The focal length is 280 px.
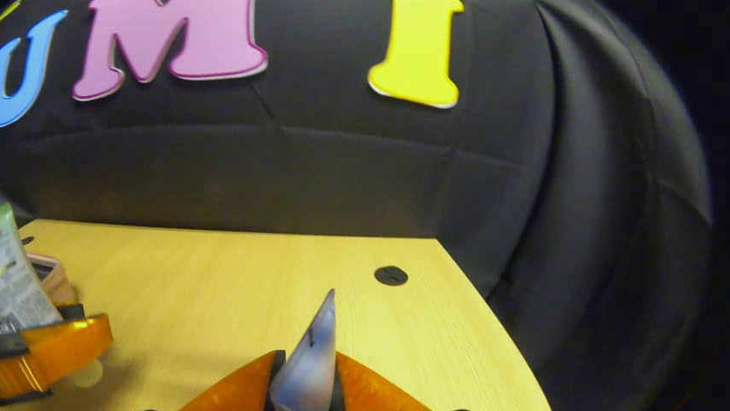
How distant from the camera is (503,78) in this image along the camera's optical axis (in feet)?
1.455

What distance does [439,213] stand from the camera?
0.544 meters

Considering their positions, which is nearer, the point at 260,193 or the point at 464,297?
the point at 464,297

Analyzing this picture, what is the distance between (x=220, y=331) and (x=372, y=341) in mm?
180

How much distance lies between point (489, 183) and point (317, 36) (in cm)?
43.7

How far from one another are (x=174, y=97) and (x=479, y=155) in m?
0.549

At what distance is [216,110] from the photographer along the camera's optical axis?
0.360 m

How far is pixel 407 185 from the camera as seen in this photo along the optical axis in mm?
500

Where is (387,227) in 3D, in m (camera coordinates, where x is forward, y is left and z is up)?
(0.540, -0.045, -0.049)

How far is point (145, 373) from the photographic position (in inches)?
6.27

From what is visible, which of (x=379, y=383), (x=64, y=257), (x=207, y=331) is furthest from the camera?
(x=64, y=257)

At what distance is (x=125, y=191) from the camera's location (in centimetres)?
37.9

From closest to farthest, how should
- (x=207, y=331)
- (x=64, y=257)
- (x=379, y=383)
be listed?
(x=379, y=383) → (x=207, y=331) → (x=64, y=257)

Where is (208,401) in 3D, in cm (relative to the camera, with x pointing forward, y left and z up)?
(6.4, 5.2, -8.2)

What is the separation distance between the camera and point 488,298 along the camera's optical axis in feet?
2.184

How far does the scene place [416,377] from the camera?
0.233m

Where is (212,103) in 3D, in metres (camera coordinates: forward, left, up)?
(0.353, 0.223, 0.188)

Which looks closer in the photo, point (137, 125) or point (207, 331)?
point (207, 331)

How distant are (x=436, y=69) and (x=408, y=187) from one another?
248 millimetres

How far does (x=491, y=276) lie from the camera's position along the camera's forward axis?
644mm

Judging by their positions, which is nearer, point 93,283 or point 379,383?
point 379,383

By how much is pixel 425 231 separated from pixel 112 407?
1.957 ft

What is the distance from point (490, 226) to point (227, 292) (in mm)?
548
